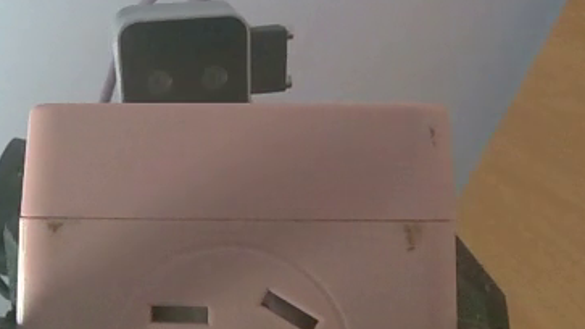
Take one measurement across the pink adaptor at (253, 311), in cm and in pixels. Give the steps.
Real span ≈ 5.9 cm
Edge pixels: (18, 311), (455, 311)
Span in the image = 455 - 18 = 437 px
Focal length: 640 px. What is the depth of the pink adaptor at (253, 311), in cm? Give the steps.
Distance = focal length · real span / span in the image = 640 · 5.9 / 437 = 8.6 cm
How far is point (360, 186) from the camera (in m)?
0.087
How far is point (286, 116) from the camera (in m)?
0.088
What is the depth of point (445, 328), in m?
0.086
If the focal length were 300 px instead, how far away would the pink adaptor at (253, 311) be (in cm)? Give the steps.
Distance = focal length · real span / span in the image = 300 · 5.9 / 437 = 4.1 cm
